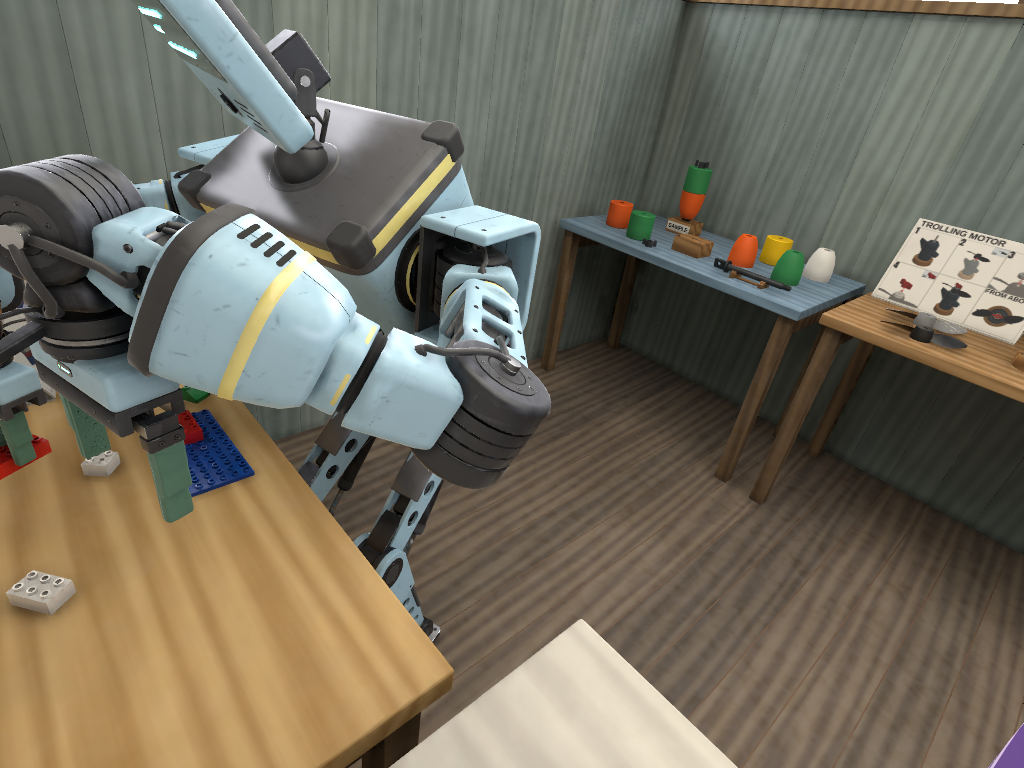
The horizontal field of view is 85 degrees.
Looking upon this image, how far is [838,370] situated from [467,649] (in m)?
1.903

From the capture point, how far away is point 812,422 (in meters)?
2.490

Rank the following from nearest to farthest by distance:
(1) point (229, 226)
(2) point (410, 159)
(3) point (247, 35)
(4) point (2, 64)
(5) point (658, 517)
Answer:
(1) point (229, 226), (3) point (247, 35), (2) point (410, 159), (4) point (2, 64), (5) point (658, 517)

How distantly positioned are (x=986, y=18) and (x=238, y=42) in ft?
7.568

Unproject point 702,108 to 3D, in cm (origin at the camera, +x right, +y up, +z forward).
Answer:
(85.3, 123.3, 249.9)

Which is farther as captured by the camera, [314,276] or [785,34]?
[785,34]

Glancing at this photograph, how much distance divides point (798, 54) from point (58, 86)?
2.398m

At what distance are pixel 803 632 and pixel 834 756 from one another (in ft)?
1.139

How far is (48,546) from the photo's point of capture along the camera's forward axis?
66.6cm

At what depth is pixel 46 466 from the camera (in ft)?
2.548

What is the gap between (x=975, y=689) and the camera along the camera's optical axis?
1.527m

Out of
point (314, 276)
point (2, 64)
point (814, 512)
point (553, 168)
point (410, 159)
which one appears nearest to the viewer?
point (314, 276)

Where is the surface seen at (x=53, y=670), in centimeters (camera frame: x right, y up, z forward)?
(-44.8, -28.0, 54.6)

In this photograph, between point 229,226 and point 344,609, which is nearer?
point 229,226

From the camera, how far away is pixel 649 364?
2.996 m

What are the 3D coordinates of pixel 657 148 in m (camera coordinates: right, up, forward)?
(0.706, 1.143, 2.709)

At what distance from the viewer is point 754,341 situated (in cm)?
259.3

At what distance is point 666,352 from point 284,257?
9.102ft

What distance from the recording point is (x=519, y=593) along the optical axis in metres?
1.600

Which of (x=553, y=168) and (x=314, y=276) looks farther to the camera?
(x=553, y=168)

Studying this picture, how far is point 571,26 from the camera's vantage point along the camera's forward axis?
2080 millimetres

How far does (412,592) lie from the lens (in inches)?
48.83

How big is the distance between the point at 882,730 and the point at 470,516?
1.227 metres
